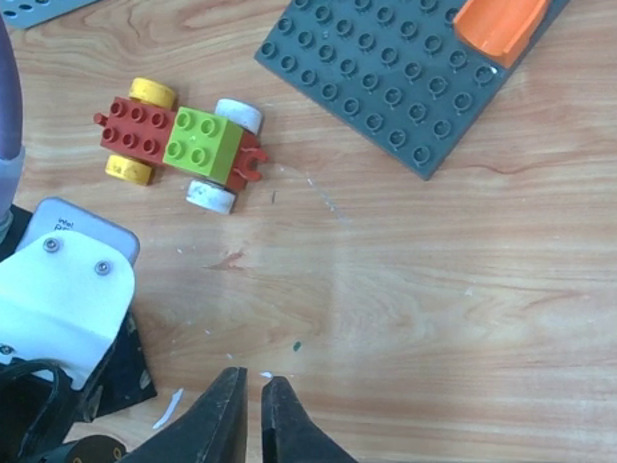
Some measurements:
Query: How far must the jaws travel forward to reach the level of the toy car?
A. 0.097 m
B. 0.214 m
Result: B.
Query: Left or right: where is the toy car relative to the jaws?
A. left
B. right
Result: A.
